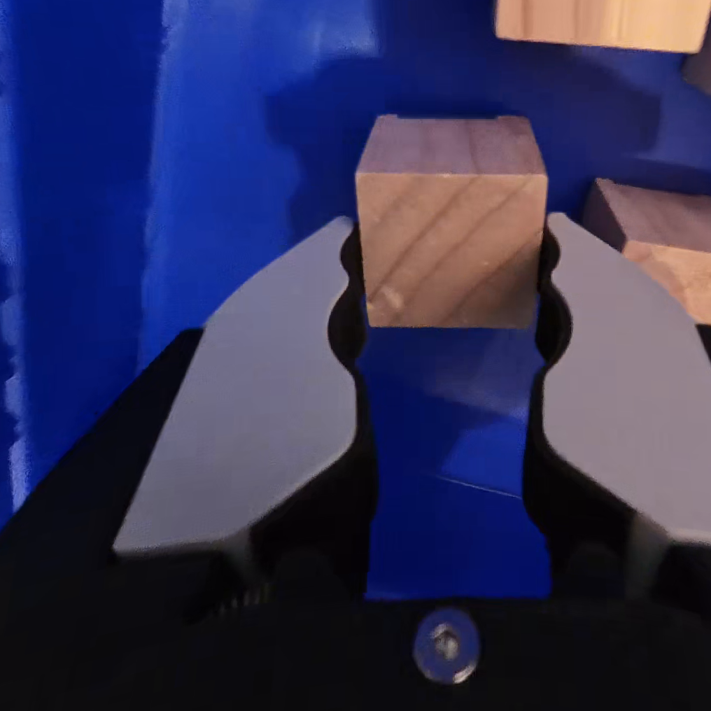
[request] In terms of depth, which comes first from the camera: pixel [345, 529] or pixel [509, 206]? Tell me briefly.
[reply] The nearer one is pixel [345, 529].
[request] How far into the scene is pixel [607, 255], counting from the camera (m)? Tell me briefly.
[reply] Looks like 0.102 m.
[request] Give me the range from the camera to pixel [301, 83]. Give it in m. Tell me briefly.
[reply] Estimated at 0.143 m.
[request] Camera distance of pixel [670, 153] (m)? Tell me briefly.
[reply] 0.133 m, roughly.
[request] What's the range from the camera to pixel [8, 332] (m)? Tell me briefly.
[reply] It's 0.146 m away.
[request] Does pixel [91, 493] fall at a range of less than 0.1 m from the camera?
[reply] Yes
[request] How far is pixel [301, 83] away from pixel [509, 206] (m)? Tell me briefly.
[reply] Just about 0.072 m.
